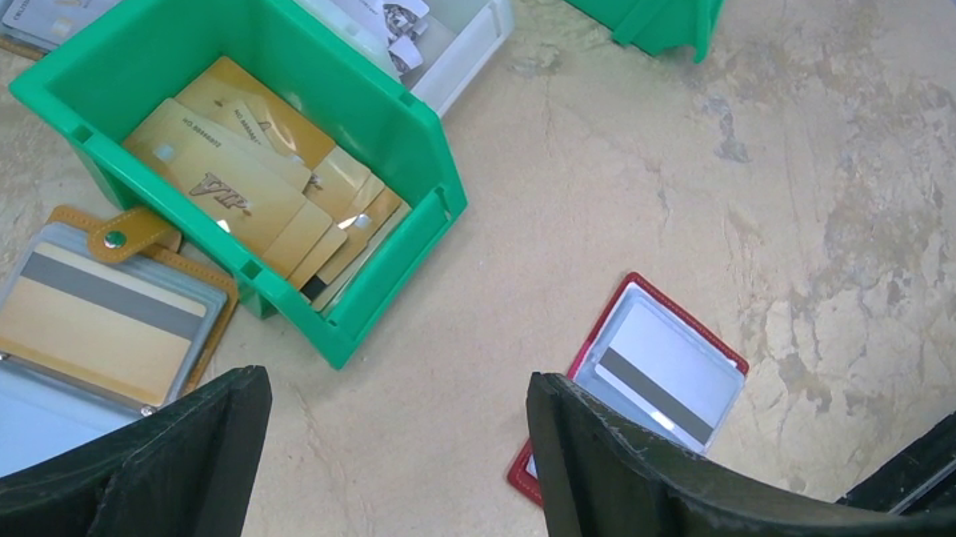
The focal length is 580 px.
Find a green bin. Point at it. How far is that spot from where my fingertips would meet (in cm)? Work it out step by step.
Where the fingertips would meet: at (396, 383), depth ≈ 14.8 cm
Green bin: at (208, 11), depth ≈ 29.3 cm
Forward = object depth - fingertip depth = 29.3 - 14.8 = 14.5 cm
Right of the fingertips ≈ -10.5 cm
Down from the fingertips ≈ -16.8 cm
Distance = √(forward² + right² + down²) = √(14.5² + (-10.5)² + (-16.8)²) = 24.6 cm
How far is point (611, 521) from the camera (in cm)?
8.6
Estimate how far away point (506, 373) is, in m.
0.34
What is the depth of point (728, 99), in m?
0.45
